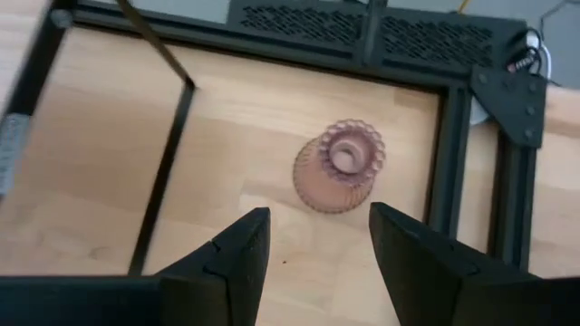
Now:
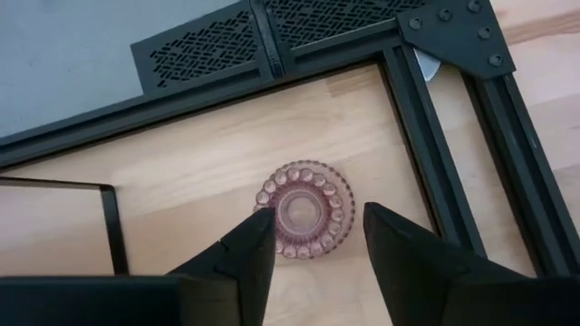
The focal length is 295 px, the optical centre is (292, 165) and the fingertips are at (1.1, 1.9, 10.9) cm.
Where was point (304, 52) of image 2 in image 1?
[392, 58]
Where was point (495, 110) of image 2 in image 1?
[511, 170]
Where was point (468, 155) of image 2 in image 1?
[475, 195]
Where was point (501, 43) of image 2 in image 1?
[540, 124]
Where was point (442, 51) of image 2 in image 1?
[494, 108]
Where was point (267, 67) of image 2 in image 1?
[360, 55]
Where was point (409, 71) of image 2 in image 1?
[461, 111]
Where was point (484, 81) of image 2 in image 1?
[513, 145]
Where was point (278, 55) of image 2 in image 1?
[371, 51]
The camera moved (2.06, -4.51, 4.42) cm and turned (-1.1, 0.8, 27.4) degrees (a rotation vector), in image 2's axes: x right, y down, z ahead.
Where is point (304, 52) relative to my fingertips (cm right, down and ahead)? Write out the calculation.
Match in image 1: (392, 58)
Lens distortion: small
With the camera's turn undone = (392, 58) rotated by (1.1, -0.8, -27.4) degrees = (326, 19)
Shift in y = 19 - 52 = -33 px
Pixels from centre = 19 - 165 = -146 px
Depth = (focal length · move down - pixels from centre · move ahead) / shift = (295 · (-4.51) - (-146) · 4.42) / (-33) = (-1330.45 - (-645.32)) / (-33) = -685.13 / (-33) = 20.8 cm
Right of the camera = (x - centre x) · depth / focal length = (304 - 292) · 20.8 / 295 = 0.8 cm
Down from the camera = (y - centre y) · depth / focal length = (52 - 165) · 20.8 / 295 = -8.0 cm
From the fingertips = (right, down, depth) - fingertips = (0.8, -8.0, 20.8) - (1.1, 1.9, 10.9) = (-0.3, -9.9, 9.9) cm
If I closed now, would that point be between the fingertips? no
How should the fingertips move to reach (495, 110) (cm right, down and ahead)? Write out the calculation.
Match in image 1: (511, 170)
Lens distortion: small
With the camera's turn undone = (511, 170) rotated by (1.1, -0.8, -27.4) degrees = (482, 65)
Shift in y = 65 - 110 = -45 px
Pixels from centre = 65 - 165 = -100 px
Depth = (focal length · move down - pixels from centre · move ahead) / shift = (295 · (-4.51) - (-100) · 4.42) / (-45) = (-1330.45 - (-442)) / (-45) = -888.45 / (-45) = 19.7 cm
Right of the camera = (x - centre x) · depth / focal length = (495 - 292) · 19.7 / 295 = 13.6 cm
Down from the camera = (y - centre y) · depth / focal length = (110 - 165) · 19.7 / 295 = -3.7 cm
From the fingertips = (right, down, depth) - fingertips = (13.6, -3.7, 19.7) - (1.1, 1.9, 10.9) = (12.5, -5.6, 8.8) cm
If I closed now, would that point be between the fingertips? no
